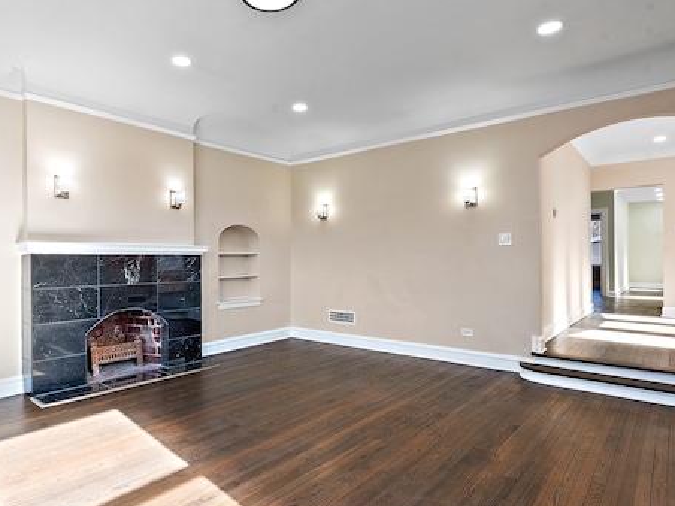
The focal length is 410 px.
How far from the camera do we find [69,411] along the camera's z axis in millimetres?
3387

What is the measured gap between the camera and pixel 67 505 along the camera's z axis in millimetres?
2078

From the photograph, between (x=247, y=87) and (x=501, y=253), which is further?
(x=501, y=253)

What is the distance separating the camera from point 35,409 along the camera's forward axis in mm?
3385

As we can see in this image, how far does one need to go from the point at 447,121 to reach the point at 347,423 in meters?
3.79

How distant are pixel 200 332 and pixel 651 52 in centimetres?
528

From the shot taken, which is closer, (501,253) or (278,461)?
(278,461)

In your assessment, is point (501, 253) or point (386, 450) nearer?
point (386, 450)

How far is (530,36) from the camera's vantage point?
11.2 feet

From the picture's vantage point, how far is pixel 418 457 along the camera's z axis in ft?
9.25

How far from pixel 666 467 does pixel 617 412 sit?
3.32 ft

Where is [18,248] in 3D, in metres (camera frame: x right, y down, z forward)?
(-3.18, -0.04, 3.81)

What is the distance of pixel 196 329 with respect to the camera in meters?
5.13

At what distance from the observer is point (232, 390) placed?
4104mm

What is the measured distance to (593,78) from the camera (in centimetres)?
420

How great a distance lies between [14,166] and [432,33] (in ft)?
13.2

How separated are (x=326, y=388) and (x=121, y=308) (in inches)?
94.7

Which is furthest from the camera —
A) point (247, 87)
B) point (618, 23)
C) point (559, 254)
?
point (559, 254)

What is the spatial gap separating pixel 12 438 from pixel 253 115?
3.92 metres

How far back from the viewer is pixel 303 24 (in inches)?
120

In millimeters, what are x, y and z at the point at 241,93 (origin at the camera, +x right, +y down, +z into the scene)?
(-1014, -1640, 4248)

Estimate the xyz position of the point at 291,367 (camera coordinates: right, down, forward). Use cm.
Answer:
(-58, 141, 498)

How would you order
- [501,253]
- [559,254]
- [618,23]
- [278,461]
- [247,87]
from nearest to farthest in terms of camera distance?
1. [278,461]
2. [618,23]
3. [247,87]
4. [501,253]
5. [559,254]
